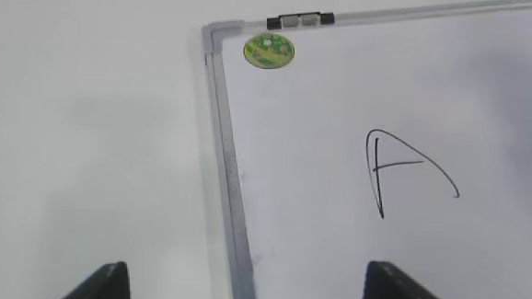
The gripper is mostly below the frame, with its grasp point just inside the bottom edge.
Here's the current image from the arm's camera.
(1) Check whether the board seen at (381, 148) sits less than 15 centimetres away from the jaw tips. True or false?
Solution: false
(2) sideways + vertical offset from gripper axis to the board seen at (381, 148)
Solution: right by 12.3 centimetres, down by 4.9 centimetres
